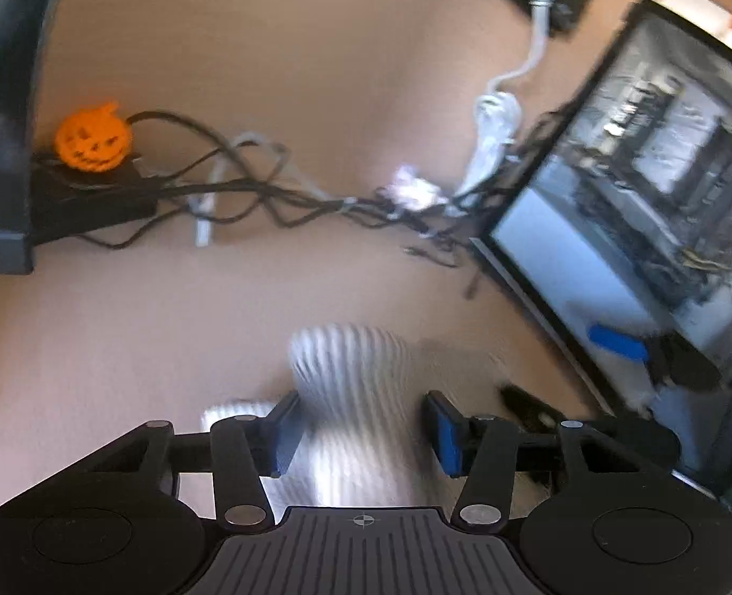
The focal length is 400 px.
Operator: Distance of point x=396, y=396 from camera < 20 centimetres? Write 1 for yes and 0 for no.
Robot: 1
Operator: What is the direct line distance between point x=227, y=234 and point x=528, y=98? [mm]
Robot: 407 millimetres
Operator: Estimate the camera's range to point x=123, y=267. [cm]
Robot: 23.6 centimetres
